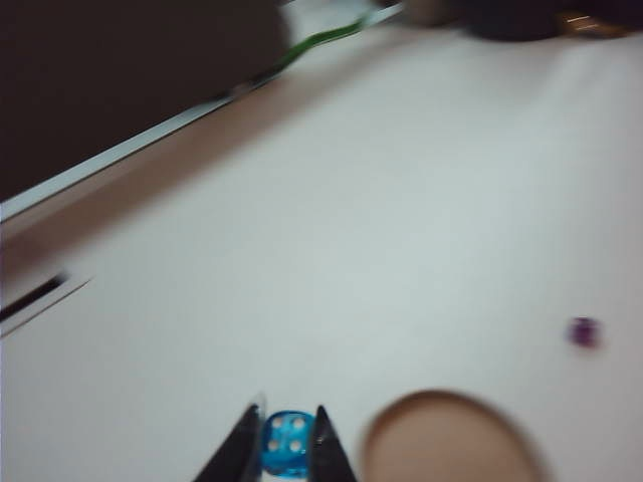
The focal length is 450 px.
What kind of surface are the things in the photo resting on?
They are on a plain, flat, whitish surface.
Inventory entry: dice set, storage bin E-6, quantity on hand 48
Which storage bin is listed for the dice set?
E-6
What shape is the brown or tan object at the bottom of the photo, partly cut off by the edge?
round
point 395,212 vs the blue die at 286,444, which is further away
point 395,212
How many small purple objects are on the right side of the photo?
There is one small purple object on the right side.
